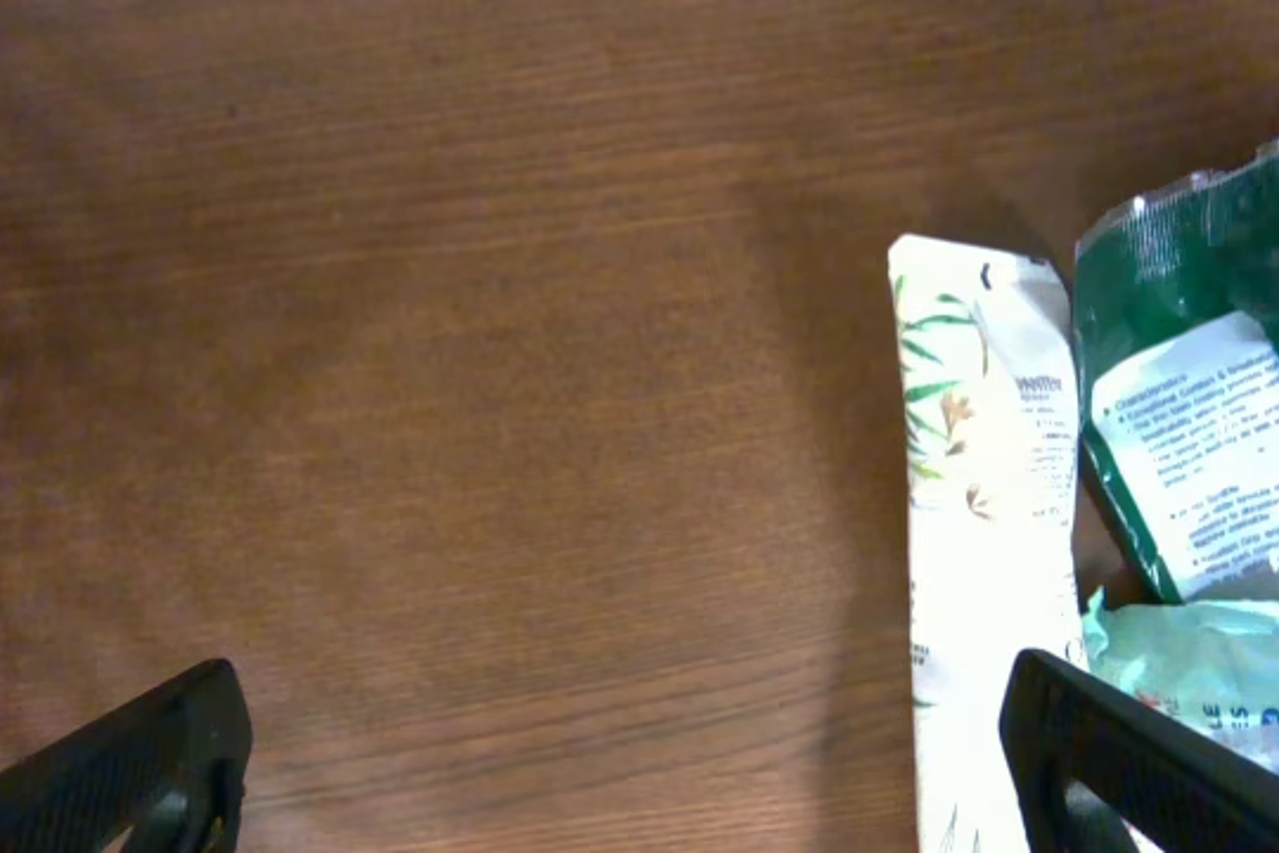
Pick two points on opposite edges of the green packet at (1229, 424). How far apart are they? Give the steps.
Actual size: about 12.2 cm
Endpoints: (1229, 174), (1229, 598)
Size in the image = 598 - 174 = 424 px
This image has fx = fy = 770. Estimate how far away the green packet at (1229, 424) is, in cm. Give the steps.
Depth = focal length * actual size / size in the image = 770 * 12.2 / 424 = 22.2 cm
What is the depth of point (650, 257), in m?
0.240
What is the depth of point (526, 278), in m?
0.241
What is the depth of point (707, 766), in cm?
23.3
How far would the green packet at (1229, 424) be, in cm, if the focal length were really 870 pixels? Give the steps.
Depth = focal length * actual size / size in the image = 870 * 12.2 / 424 = 25.0 cm
